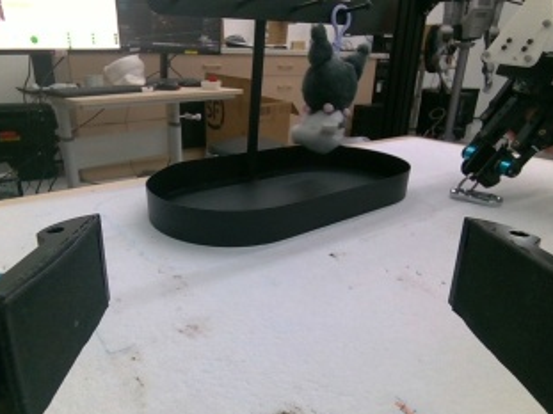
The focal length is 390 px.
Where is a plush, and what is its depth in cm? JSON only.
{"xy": [333, 75], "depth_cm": 41.7}
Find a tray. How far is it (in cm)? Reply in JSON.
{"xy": [235, 199], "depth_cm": 39.2}
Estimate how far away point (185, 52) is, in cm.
191.4
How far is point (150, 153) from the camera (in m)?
2.082
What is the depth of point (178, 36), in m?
1.868
